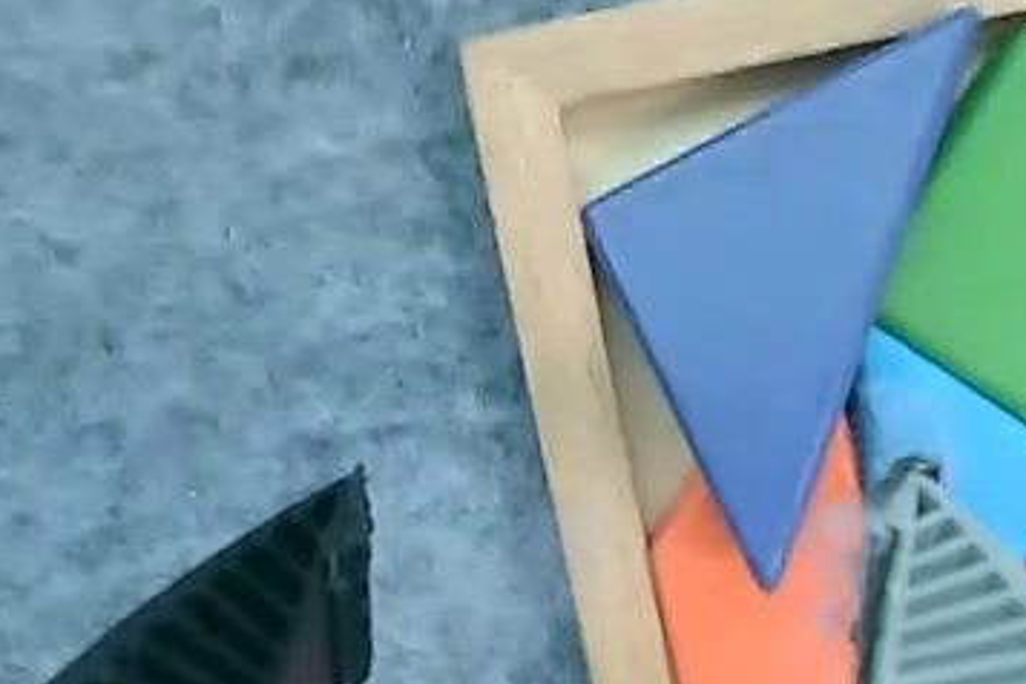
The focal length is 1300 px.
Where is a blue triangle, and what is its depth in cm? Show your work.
Pixel: (745, 254)
Edges: (597, 201), (878, 303)
Span in the image = √((878 − 597)² + (303 − 201)²) = 299 px
Actual span ≈ 3.1 cm
Distance = focal length × actual span / span in the image = 1300 × 3.1 / 299 = 13.5 cm
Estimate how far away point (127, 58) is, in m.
0.158
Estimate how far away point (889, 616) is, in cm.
10.3
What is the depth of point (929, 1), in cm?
14.3
